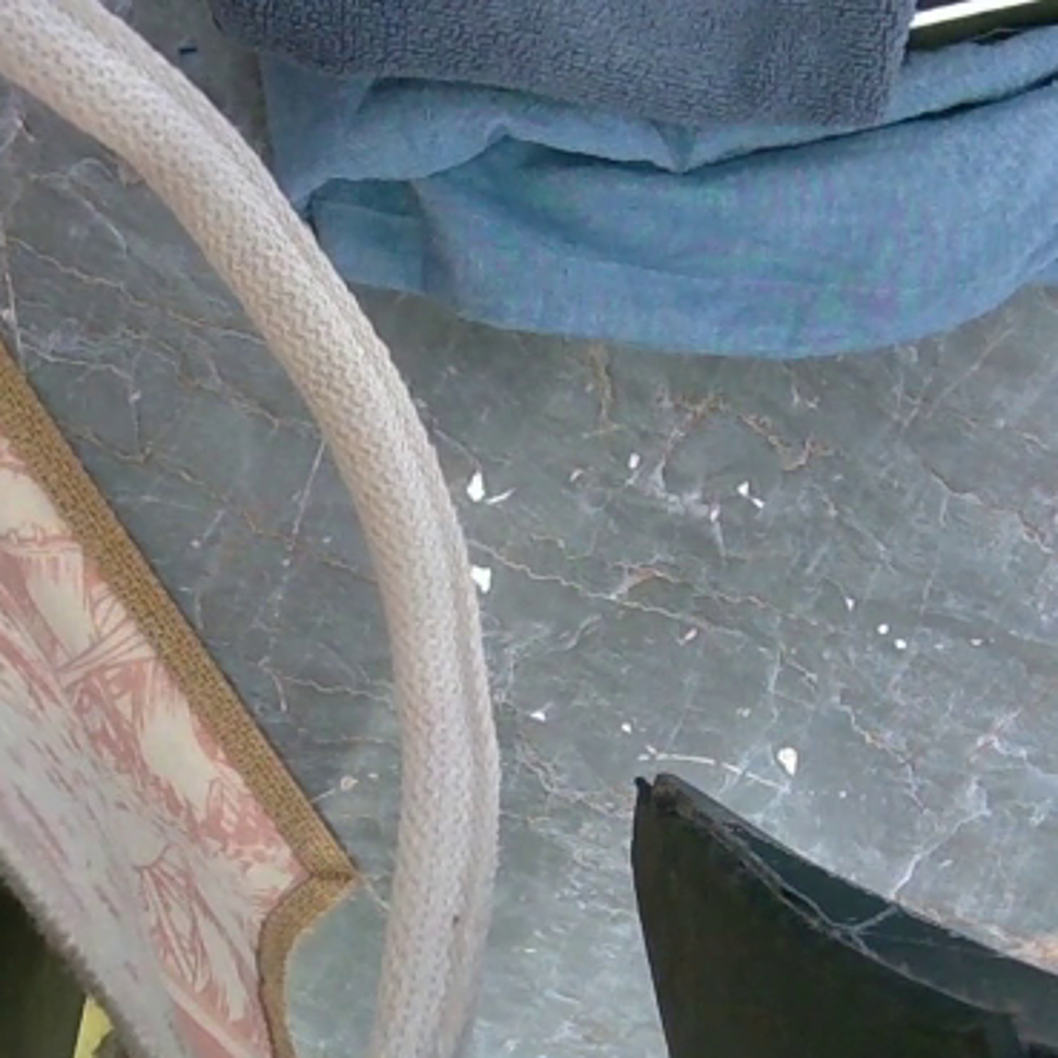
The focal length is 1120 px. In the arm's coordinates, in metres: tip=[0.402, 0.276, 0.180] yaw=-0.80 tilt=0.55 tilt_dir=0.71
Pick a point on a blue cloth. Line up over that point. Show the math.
Blue cloth: at (1033, 159)
Where the gripper would land: (367, 812)
Gap right in the picture ~ 0.140 m
Gap up in the picture ~ 0.093 m
Picture right, in the arm's axes = (cos(yaw), sin(yaw)) = (cos(-0.80), sin(-0.80)) = (0.697, -0.717)
Picture up, in the arm's axes = (-sin(yaw), cos(yaw)) = (0.717, 0.697)
Move = gap right * picture right + gap up * picture up = 0.140 * (0.697, -0.717) + 0.093 * (0.717, 0.697) = (0.164, -0.036) m
New position = tip + move = (0.402, 0.276) + (0.164, -0.036) = (0.566, 0.240) m
Distance to move = sqrt(0.164**2 + (-0.036)**2) = 0.168 m
Lined up before the move (within 0.02 m)? 0.168 >= 0.02, so no
